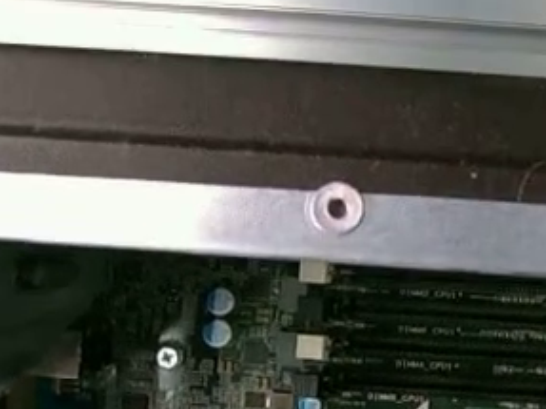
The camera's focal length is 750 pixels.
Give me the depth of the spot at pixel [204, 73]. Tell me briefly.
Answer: 7.1 cm, roughly.
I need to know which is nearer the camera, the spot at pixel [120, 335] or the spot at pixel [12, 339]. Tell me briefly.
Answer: The closer one is the spot at pixel [12, 339].
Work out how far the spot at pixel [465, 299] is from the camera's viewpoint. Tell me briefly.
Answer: Estimated at 21.2 cm.
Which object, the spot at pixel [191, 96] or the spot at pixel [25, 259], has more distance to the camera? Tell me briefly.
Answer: The spot at pixel [25, 259], by depth.
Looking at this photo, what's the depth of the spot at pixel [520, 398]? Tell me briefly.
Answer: Roughly 20.7 cm.
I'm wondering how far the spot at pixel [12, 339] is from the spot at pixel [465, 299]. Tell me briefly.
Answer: Straight line: 12.4 cm.
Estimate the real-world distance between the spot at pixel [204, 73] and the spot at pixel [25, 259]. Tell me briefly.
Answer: roughly 7.9 cm
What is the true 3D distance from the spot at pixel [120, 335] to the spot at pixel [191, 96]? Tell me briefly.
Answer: Around 16.5 cm, point to point.
